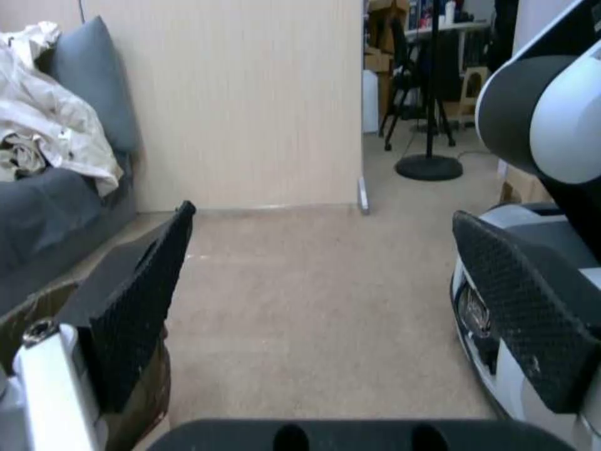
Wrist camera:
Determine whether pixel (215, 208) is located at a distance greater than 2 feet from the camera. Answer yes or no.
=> Yes
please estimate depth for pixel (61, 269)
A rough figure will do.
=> Close to 4 feet.
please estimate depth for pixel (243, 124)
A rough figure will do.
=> 5 feet.
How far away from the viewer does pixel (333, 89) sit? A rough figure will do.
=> It's roughly 5 feet from the lens.
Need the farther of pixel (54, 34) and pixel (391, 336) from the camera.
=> I'd go with pixel (54, 34).
